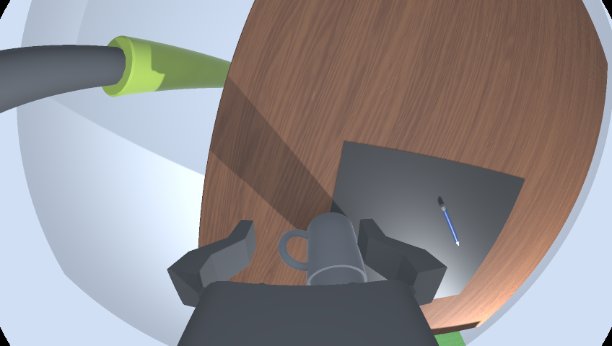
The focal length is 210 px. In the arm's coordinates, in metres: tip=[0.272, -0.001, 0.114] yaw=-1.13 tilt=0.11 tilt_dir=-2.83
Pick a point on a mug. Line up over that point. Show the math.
Mug: pixel (327, 251)
Going straight down, the gripper lands at: (307, 166)
Error right in the image: about 0.021 m
Error up in the image: about -0.068 m
Image right, in the arm's axes = (cos(yaw), sin(yaw)) = (cos(-1.13), sin(-1.13)) = (0.427, -0.904)
Image up, in the arm's axes = (-sin(yaw), cos(yaw)) = (0.904, 0.427)
Move = error right * image right + error up * image up = 0.021 * (0.427, -0.904) + (-0.068) * (0.904, 0.427) = (-0.053, -0.048) m
New position = tip + move = (0.272, -0.001) + (-0.053, -0.048) = (0.219, -0.049) m
Length of the move = sqrt((-0.053)^2 + (-0.048)^2) = 0.072 m
Already lined up (within 0.02 m)? 0.072 >= 0.02, so no
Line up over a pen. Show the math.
Pen: pixel (449, 223)
Going straight down, the gripper lands at: (307, 166)
Error right in the image: about 0.229 m
Error up in the image: about -0.093 m
Image right, in the arm's axes = (cos(yaw), sin(yaw)) = (cos(-1.13), sin(-1.13)) = (0.427, -0.904)
Image up, in the arm's axes = (-sin(yaw), cos(yaw)) = (0.904, 0.427)
Move = error right * image right + error up * image up = 0.229 * (0.427, -0.904) + (-0.093) * (0.904, 0.427) = (0.014, -0.247) m
New position = tip + move = (0.272, -0.001) + (0.014, -0.247) = (0.286, -0.248) m
Length of the move = sqrt(0.014^2 + (-0.247)^2) = 0.247 m
Already lined up (within 0.02 m)? 0.247 >= 0.02, so no
